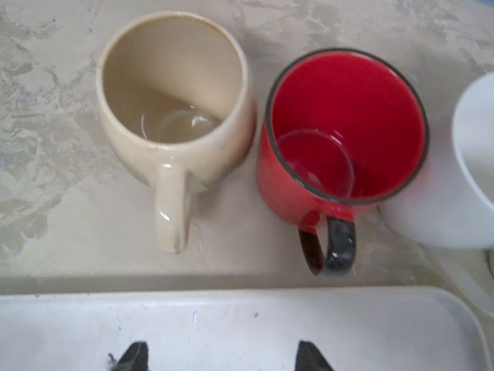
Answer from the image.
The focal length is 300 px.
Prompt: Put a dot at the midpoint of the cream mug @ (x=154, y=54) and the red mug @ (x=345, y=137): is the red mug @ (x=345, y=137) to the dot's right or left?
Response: Right.

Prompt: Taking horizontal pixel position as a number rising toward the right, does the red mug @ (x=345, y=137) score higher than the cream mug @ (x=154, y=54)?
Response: Yes.

